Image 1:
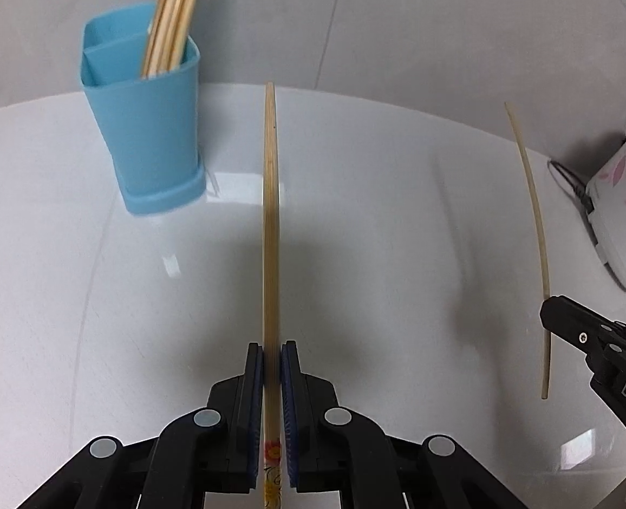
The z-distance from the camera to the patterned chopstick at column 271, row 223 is 5.2 inches.
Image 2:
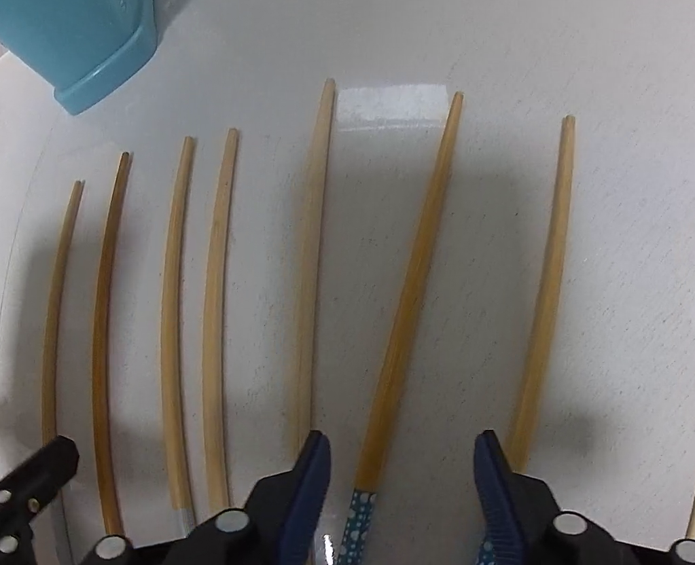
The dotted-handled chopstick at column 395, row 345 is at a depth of 5.5 inches.
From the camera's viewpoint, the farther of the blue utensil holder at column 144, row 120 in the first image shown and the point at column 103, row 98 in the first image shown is the blue utensil holder at column 144, row 120 in the first image shown.
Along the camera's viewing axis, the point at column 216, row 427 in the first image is 2.7 inches out.
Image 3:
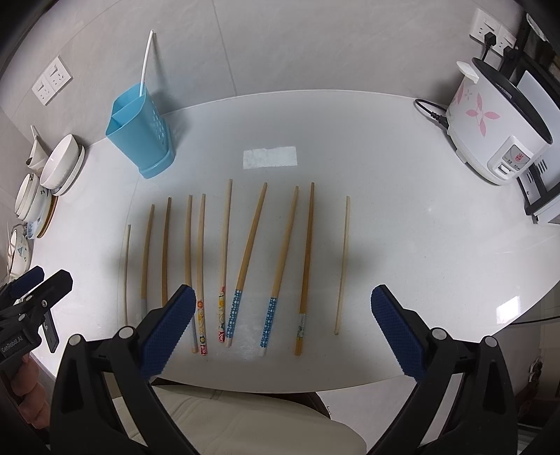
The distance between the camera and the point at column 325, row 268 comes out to 11.0 inches.
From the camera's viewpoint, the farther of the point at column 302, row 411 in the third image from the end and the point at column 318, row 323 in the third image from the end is the point at column 318, row 323 in the third image from the end.
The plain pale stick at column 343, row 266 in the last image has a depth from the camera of 11.0 inches.
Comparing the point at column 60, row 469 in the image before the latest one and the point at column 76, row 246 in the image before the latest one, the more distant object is the point at column 76, row 246 in the image before the latest one.
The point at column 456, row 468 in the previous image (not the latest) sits 4.9 inches from the camera.
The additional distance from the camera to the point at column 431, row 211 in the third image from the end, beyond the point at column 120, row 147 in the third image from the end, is 5.5 inches.
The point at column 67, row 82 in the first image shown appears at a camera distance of 11.8 inches.
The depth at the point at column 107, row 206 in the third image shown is 13.7 inches.
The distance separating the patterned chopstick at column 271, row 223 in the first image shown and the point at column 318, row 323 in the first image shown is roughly 5.2 inches.
